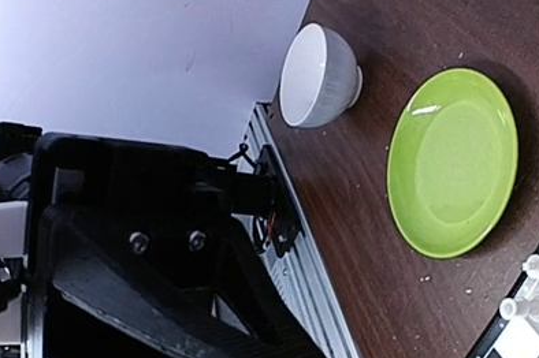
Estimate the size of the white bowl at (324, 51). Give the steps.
Physical size: about 10.7 cm
Opposite edges: (308, 128), (335, 33)
Size in pixels = sqrt((335 - 308)^2 + (128 - 33)^2) = 99 px
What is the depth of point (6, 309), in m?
0.133
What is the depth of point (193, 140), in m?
0.869
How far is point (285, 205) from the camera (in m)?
0.653
